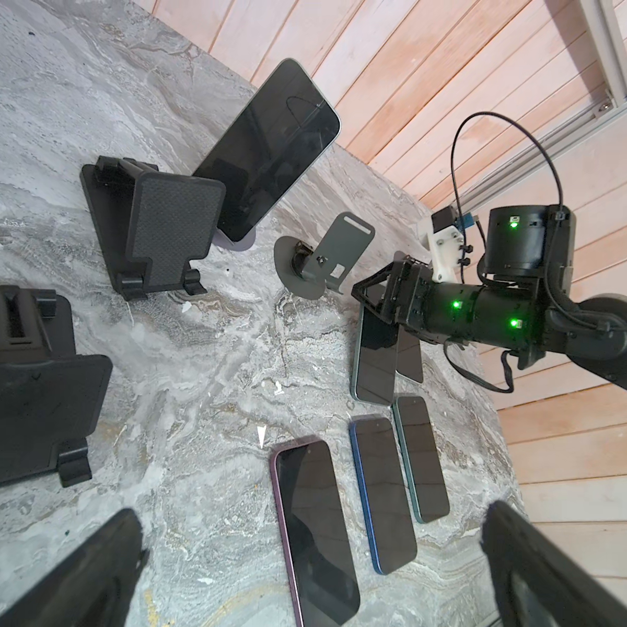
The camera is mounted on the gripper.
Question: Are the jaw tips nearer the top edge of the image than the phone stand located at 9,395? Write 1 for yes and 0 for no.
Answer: 0

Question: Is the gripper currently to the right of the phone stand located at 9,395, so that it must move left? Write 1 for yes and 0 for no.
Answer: 1

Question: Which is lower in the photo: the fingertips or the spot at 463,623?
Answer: the spot at 463,623

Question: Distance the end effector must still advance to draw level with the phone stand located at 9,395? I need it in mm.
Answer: 69 mm

